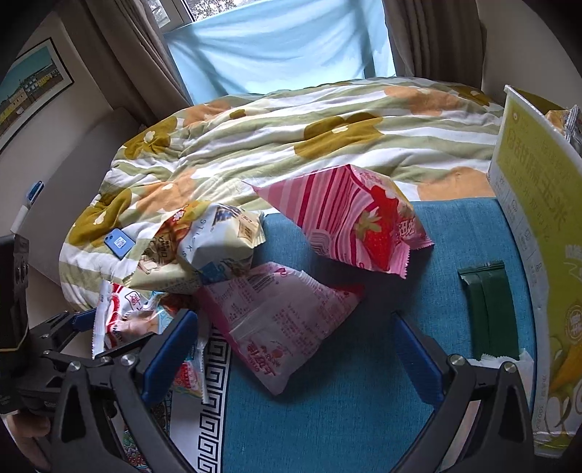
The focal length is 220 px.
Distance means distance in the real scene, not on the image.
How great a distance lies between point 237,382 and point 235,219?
130 millimetres

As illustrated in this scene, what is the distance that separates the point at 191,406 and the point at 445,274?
25.1cm

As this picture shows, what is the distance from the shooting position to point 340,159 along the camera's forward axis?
0.498 m

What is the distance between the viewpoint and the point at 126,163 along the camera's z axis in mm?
717

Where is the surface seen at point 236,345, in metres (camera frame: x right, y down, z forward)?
(-0.041, 0.071, 0.148)

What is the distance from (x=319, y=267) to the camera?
193mm

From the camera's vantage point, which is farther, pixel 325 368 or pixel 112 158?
pixel 112 158

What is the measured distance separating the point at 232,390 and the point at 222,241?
12.3 centimetres

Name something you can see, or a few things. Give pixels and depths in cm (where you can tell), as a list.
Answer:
- clear pale packet (498, 360)
- pale pink bag (284, 320): 13.2 cm
- strawberry bag (357, 218): 11.5 cm
- dark green packet (491, 309)
- blue mat (455, 233): 16.8 cm
- yellow-green snack box (535, 226)

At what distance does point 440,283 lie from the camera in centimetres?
15.2

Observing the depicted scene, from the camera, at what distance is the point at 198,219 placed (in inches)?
6.41

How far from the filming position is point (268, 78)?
1.009m

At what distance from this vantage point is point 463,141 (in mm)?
447

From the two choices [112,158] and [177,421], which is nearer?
[177,421]

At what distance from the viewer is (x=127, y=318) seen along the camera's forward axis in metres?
0.136

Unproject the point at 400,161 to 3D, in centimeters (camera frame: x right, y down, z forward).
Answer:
(24.6, -19.8, 44.1)

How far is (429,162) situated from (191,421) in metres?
0.626

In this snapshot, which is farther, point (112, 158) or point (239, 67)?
point (239, 67)
